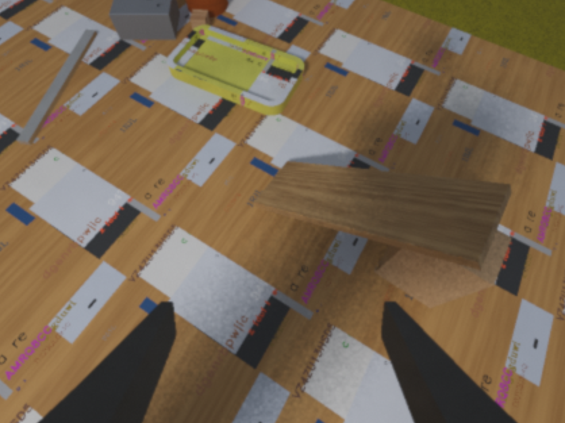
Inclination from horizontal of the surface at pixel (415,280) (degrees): 90°
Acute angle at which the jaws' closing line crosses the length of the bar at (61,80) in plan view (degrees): 82°
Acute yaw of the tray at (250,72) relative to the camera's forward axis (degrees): 69°
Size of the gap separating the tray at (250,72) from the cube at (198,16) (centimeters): 0.7cm
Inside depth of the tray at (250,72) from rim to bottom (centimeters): 1.2cm
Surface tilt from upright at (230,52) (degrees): 89°
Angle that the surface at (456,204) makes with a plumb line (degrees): 52°
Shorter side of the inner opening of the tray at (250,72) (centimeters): 8.5cm
